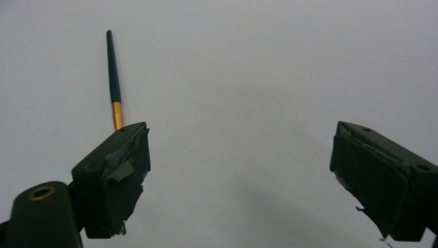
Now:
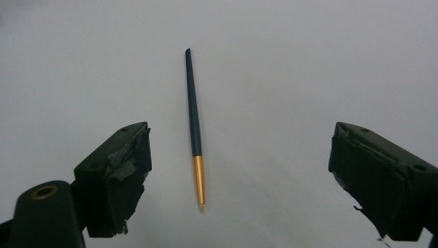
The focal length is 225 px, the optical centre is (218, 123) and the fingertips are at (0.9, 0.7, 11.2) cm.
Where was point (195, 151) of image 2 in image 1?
[113, 100]
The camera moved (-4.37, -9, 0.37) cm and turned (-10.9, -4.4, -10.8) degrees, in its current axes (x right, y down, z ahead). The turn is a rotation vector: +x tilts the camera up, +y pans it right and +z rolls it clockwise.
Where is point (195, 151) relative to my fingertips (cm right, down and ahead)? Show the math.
Same point in image 1: (113, 100)
Lens distortion: small
With the camera's turn undone = (113, 100) rotated by (10.9, 4.4, 10.8) degrees = (139, 39)
Disparity in y = 39 - 151 = -112 px
Pixels from centre = 39 - 123 = -84 px
Depth = (focal length × move down - pixels from centre × move ahead) / disparity = (225 × (-9) - (-84) × 0.37) / (-112) = (-2025 - (-31.08)) / (-112) = -1993.92 / (-112) = 17.8 cm
Right of the camera = (x - centre x) × depth / focal length = (195 - 218) × 17.8 / 225 = -1.8 cm
Down from the camera = (y - centre y) × depth / focal length = (151 - 123) × 17.8 / 225 = 2.2 cm
From the fingertips = (right, down, depth) - fingertips = (-1.8, 2.2, 17.8) - (0.9, 0.7, 11.2) = (-2.7, 1.5, 6.6) cm
Would closing now pinch that exact spot? no
